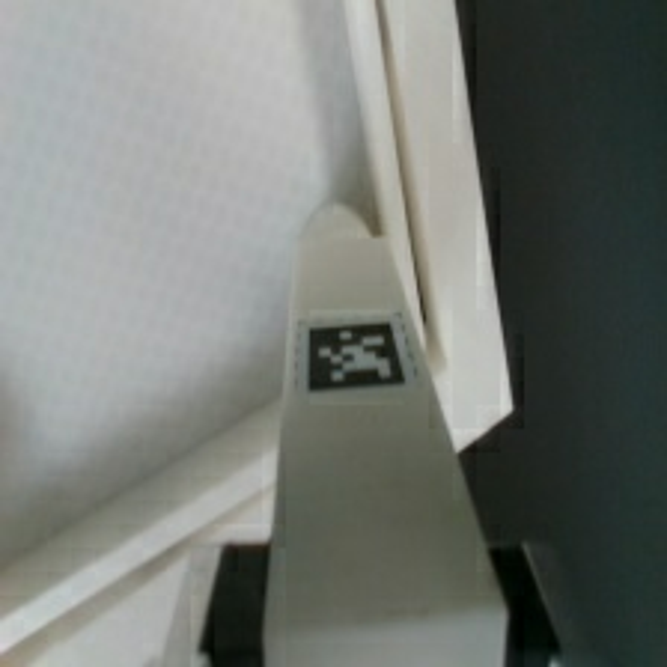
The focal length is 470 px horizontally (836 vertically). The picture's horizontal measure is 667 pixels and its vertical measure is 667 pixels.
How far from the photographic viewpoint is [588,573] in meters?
0.224

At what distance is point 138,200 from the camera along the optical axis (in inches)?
6.72

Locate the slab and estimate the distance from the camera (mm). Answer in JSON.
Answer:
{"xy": [150, 239], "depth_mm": 174}

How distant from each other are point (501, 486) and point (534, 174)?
0.256ft

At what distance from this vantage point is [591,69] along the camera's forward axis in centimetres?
18.1

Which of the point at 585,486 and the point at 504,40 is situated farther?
the point at 585,486

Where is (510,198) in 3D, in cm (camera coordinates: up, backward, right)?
(2.9, -18.7, 6.8)

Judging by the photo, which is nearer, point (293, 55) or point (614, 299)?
point (293, 55)

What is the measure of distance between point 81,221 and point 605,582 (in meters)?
0.245

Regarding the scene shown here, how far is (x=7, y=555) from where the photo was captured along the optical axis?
7.42 inches

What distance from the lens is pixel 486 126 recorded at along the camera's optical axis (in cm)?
18.1

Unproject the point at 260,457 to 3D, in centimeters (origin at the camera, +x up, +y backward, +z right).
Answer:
(-2.6, -17.0, -2.8)

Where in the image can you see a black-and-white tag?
(358, 352)

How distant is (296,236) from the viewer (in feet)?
0.587

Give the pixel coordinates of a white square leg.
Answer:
[373,477]

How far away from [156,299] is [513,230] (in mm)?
141

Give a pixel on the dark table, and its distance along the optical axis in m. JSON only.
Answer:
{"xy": [582, 329], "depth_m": 0.201}

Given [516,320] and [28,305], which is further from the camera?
[516,320]

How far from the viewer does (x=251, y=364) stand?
18.6 centimetres

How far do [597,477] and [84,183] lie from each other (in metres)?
0.223

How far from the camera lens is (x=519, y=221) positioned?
0.189 m
